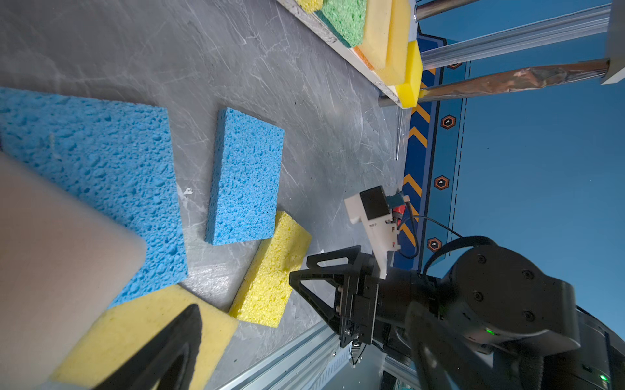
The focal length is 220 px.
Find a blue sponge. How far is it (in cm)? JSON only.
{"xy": [248, 141], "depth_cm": 22.3}
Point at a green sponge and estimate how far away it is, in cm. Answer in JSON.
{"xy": [341, 14], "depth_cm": 20.5}
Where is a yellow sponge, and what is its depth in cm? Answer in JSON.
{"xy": [259, 305], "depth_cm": 25.2}
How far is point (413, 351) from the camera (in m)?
0.092
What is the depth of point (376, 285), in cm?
21.2
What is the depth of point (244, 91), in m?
0.229
